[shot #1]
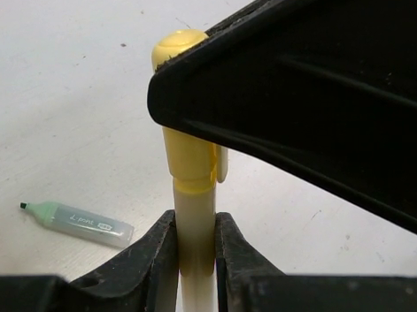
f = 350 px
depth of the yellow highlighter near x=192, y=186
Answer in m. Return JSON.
{"value_m": 0.107}

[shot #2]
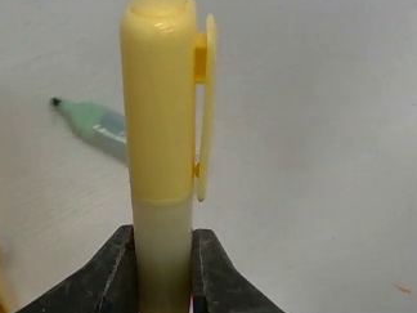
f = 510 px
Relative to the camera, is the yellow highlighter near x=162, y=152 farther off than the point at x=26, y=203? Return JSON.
{"value": false}

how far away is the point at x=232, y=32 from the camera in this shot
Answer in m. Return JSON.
{"value_m": 0.353}

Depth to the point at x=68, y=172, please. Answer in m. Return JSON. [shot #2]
{"value_m": 0.301}

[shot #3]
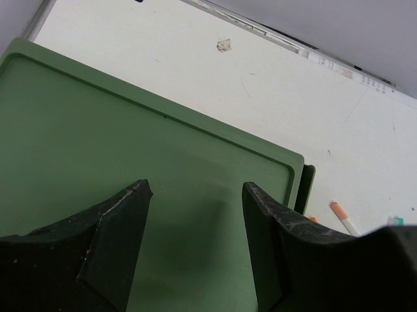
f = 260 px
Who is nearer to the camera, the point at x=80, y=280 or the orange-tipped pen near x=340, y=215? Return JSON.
{"value": "point at x=80, y=280"}

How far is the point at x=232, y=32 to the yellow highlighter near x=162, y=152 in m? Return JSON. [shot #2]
{"value_m": 0.267}

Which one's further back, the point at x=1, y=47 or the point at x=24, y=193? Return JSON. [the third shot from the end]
{"value": "point at x=1, y=47"}

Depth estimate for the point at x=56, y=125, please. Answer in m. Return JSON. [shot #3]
{"value_m": 0.147}

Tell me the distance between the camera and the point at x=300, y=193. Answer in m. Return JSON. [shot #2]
{"value_m": 0.340}

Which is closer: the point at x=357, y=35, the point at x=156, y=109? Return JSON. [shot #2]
{"value": "point at x=156, y=109"}

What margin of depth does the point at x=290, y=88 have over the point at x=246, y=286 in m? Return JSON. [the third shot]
{"value_m": 0.306}

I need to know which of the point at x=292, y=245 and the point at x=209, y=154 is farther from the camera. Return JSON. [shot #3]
{"value": "point at x=209, y=154"}

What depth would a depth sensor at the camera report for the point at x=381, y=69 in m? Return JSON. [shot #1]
{"value_m": 0.068}

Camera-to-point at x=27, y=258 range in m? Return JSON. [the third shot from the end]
{"value_m": 0.296}

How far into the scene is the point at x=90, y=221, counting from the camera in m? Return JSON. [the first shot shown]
{"value_m": 0.319}

